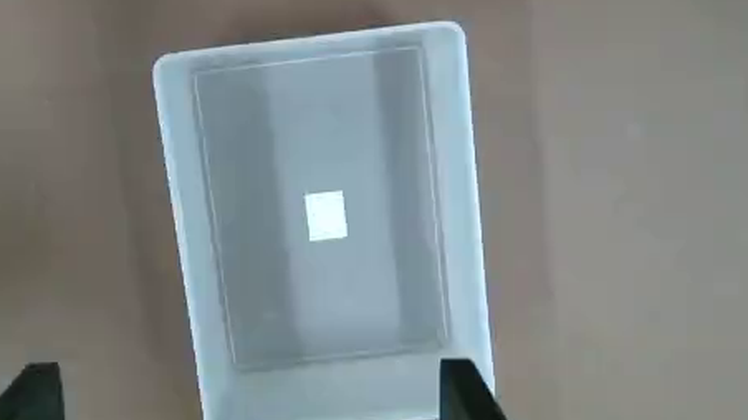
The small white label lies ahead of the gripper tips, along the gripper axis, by 442mm.
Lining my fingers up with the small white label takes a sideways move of 38mm to the right.
